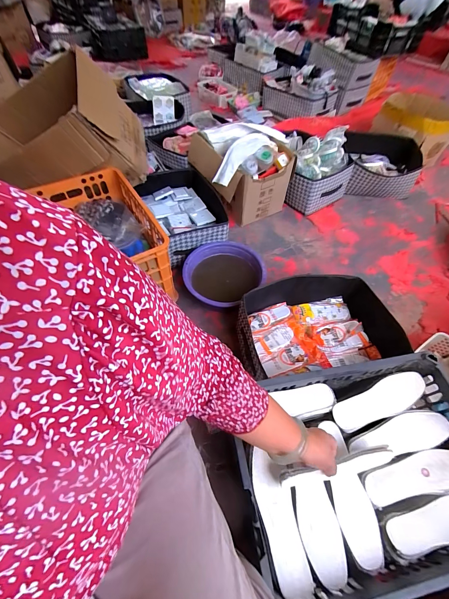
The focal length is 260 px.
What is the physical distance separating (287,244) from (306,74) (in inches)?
50.27

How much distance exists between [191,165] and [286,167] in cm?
45.1

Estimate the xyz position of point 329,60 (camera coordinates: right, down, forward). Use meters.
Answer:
(0.727, -1.652, 1.832)

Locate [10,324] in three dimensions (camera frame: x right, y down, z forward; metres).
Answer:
(-0.100, 0.012, 0.124)

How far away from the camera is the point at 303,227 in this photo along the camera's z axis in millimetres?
1230

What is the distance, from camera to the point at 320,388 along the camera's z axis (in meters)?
0.594

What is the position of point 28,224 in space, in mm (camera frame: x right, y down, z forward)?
(-100, -38, 134)

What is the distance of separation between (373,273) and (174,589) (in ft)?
3.796

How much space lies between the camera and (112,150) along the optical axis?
3.094 ft

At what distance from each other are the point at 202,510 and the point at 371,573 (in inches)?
14.22

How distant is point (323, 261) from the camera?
1144mm

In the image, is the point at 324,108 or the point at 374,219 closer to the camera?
the point at 374,219

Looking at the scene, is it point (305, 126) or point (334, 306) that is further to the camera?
point (305, 126)

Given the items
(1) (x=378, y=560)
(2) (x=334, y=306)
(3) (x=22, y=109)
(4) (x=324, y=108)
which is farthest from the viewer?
(4) (x=324, y=108)

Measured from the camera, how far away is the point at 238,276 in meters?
1.004

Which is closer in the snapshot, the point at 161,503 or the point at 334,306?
the point at 161,503

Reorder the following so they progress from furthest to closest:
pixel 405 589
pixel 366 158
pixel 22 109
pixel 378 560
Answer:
pixel 366 158 > pixel 22 109 > pixel 378 560 > pixel 405 589

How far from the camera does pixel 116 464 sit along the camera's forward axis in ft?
0.639

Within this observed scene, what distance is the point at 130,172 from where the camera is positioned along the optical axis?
102.6 cm

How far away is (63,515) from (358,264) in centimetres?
121.7

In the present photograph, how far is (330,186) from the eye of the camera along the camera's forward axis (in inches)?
47.90

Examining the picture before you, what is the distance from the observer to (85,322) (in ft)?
0.478

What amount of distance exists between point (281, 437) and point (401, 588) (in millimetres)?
283
